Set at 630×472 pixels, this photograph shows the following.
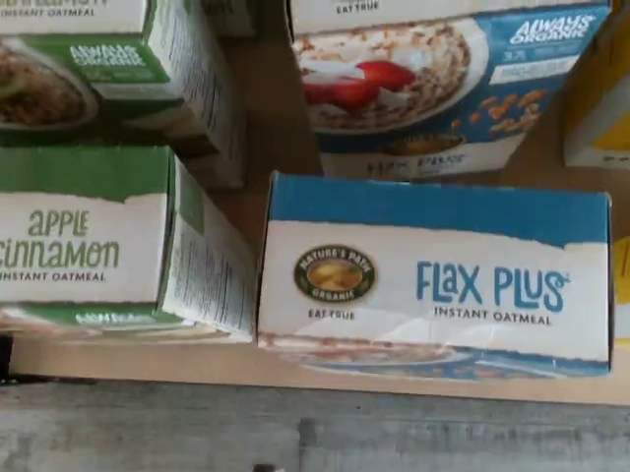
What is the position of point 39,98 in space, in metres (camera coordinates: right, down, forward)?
(-0.139, -0.072, 0.293)

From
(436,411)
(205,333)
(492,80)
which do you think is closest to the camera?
(492,80)

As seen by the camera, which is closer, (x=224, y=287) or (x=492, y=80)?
(x=492, y=80)

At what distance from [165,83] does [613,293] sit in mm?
205

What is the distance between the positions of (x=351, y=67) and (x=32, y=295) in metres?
0.155

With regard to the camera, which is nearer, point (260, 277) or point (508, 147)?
point (260, 277)

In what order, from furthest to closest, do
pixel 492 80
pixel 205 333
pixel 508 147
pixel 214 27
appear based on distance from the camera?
1. pixel 214 27
2. pixel 508 147
3. pixel 205 333
4. pixel 492 80

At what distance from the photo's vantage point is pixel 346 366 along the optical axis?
12.16 inches

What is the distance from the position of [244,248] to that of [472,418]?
23.6cm

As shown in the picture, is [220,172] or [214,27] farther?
[214,27]

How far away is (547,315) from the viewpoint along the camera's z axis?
205mm

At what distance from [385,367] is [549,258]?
11.5 centimetres

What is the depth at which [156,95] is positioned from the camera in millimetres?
283

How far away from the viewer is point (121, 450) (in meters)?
0.485

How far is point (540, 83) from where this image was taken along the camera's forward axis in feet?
0.929

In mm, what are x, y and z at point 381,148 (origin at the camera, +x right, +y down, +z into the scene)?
(34, -57, 344)

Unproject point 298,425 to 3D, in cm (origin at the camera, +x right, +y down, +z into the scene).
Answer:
(-2.0, 14.3, 47.8)

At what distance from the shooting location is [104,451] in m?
0.486

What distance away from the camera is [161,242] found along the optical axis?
22.1 centimetres

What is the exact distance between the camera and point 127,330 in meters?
0.270

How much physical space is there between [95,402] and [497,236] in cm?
40.0

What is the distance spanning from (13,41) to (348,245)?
162 mm

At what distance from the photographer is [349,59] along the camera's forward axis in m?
0.248
